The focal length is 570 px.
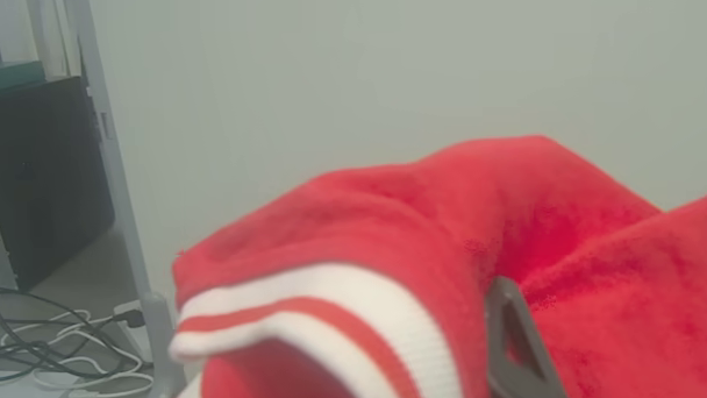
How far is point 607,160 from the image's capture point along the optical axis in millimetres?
551

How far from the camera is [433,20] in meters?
0.585

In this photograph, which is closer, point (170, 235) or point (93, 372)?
point (170, 235)

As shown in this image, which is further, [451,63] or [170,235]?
[170,235]

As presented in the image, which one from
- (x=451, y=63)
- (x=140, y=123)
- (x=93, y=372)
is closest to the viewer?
(x=451, y=63)

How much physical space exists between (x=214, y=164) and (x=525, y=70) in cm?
37.7

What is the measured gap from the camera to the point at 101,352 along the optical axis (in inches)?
47.88

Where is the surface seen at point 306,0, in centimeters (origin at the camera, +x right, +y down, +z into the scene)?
(-4.5, -20.2, 62.8)

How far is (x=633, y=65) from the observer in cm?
52.3

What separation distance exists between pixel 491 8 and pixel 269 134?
283 millimetres

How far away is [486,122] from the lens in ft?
1.935

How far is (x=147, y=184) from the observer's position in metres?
0.766

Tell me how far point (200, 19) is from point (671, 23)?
488 mm

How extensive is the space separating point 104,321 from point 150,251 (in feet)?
1.957

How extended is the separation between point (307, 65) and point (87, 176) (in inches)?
49.23

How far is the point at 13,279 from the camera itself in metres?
1.341

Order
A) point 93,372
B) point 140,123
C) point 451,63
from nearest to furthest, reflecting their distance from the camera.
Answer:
point 451,63, point 140,123, point 93,372

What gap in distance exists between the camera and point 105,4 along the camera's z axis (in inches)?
28.08

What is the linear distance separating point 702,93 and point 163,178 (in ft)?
2.022

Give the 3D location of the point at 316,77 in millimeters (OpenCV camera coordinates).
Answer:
(-36, -129, 648)

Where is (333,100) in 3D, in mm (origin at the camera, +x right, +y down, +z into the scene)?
(-19, -105, 648)

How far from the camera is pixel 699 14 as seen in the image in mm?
490
